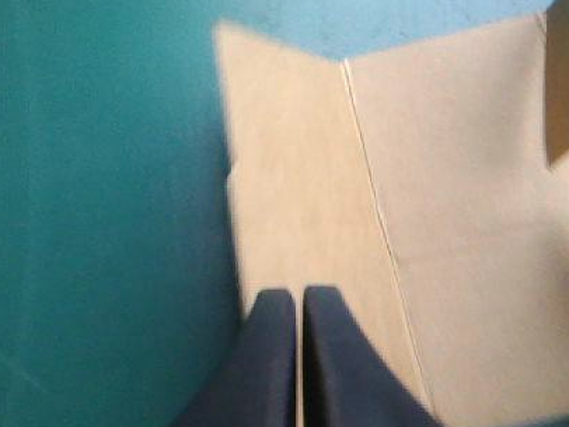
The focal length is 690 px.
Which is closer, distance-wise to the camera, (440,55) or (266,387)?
(266,387)

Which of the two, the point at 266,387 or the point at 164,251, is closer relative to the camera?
the point at 266,387

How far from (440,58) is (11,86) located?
0.214 m

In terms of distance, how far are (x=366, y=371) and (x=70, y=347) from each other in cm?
26.2

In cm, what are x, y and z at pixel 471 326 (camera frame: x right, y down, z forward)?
(8.7, 5.2, 32.7)

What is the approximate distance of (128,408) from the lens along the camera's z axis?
0.322 meters

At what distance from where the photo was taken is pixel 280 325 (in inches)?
3.99

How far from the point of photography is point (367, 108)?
34.1 centimetres

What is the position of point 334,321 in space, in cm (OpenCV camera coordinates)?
(0.7, 1.6, 10.4)

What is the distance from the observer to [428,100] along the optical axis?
342 millimetres

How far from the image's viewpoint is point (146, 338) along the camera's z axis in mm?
326

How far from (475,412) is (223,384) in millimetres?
261

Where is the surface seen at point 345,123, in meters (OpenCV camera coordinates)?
(0.029, -0.043, 0.328)

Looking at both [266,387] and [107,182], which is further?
[107,182]

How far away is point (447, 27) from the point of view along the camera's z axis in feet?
1.149

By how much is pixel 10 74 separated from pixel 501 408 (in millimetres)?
281

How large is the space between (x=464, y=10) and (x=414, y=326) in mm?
163

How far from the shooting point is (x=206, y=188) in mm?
336

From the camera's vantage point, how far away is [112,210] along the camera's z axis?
33.4 centimetres

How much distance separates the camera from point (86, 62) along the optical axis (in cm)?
34.4

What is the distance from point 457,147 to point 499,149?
0.021 m
